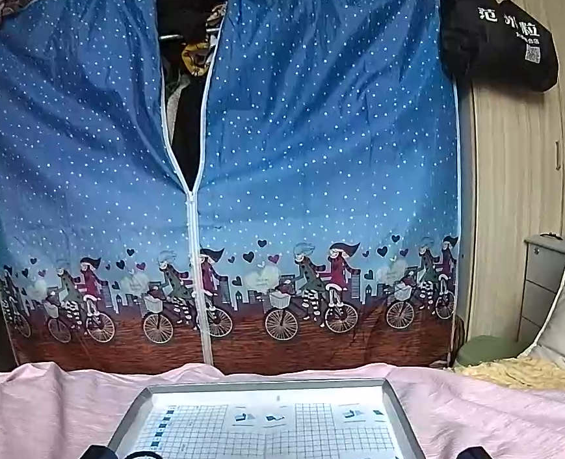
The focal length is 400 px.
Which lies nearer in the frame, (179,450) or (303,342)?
(179,450)

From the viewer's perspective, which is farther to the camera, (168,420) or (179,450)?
(168,420)

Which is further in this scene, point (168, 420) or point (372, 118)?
point (372, 118)

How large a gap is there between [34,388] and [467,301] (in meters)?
1.226

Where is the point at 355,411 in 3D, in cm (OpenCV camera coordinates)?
(10.0, 24.1, 48.9)

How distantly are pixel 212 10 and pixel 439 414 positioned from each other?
121.1cm

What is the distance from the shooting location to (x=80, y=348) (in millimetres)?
1133

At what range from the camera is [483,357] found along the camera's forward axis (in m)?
1.033

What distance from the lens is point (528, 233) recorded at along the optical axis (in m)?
1.165

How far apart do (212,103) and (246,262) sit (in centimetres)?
46.2

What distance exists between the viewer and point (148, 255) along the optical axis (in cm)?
109.9

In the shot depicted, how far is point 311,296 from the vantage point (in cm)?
110.8

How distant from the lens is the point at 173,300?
3.660 feet

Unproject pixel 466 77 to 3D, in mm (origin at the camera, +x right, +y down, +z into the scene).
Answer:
(535, -494, 1063)

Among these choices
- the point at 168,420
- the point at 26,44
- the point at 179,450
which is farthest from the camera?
the point at 26,44

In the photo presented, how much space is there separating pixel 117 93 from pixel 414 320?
111.1 centimetres

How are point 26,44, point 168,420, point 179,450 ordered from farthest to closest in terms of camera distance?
point 26,44 > point 168,420 > point 179,450

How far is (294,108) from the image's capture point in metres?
1.099

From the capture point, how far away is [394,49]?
3.496 ft

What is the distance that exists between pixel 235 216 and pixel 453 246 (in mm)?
664

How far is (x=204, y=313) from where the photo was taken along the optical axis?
1119 millimetres

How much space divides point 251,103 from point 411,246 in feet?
1.990

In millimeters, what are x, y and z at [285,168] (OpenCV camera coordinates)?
(8, -169, 1085)
